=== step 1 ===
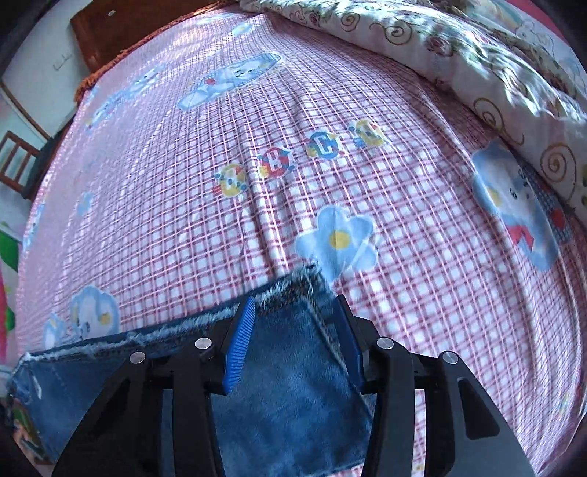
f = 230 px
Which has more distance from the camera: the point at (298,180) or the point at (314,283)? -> point at (298,180)
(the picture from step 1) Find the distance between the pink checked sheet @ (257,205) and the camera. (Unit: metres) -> 0.180
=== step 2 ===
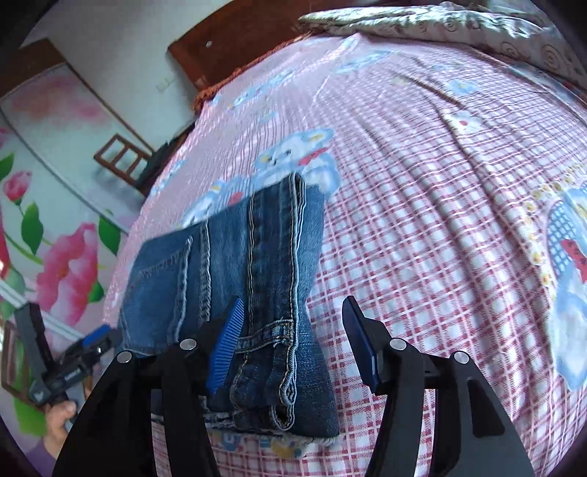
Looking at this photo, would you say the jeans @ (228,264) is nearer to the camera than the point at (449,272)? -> No
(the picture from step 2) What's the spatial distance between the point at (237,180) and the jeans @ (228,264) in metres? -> 0.173
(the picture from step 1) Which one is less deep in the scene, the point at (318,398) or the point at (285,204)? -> point at (318,398)
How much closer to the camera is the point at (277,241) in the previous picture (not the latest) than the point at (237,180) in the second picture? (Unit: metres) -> 0.131
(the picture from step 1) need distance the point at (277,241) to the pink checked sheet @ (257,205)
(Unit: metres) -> 0.037
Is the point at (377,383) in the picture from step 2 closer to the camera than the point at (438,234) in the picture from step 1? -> Yes
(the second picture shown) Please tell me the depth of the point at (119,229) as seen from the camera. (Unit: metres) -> 1.213
